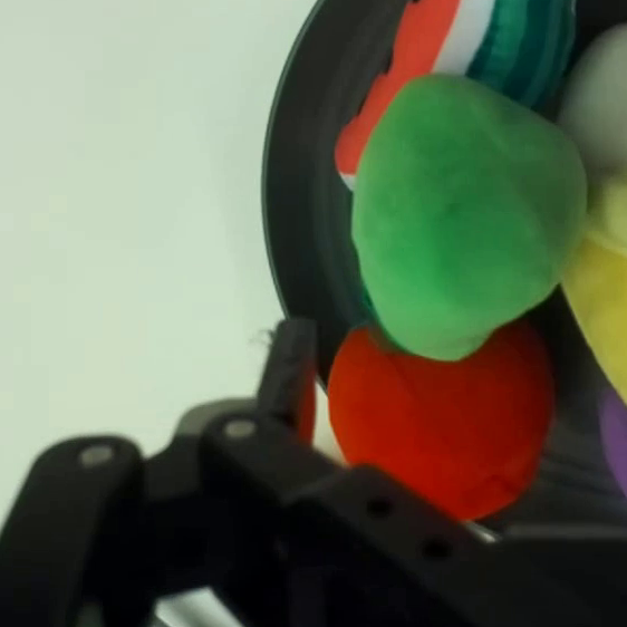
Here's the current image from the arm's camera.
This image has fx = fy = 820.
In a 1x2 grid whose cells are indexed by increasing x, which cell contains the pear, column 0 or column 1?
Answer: column 1
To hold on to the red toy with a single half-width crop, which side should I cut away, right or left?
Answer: left
